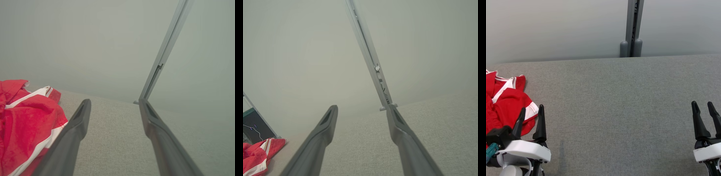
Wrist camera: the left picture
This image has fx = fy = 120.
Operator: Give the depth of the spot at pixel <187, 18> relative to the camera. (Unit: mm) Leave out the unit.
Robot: 606
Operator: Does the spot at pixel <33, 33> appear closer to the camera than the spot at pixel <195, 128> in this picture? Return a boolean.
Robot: false
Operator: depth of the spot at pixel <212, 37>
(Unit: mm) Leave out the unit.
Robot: 649
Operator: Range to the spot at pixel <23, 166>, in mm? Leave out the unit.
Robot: 152
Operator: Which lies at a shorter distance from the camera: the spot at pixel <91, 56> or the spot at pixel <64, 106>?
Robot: spot at pixel <64, 106>
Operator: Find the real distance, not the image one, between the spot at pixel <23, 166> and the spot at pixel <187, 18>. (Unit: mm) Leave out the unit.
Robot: 798
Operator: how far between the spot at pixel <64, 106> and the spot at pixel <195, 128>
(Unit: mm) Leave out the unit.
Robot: 459
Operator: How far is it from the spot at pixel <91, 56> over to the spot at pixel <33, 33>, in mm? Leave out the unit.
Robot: 281
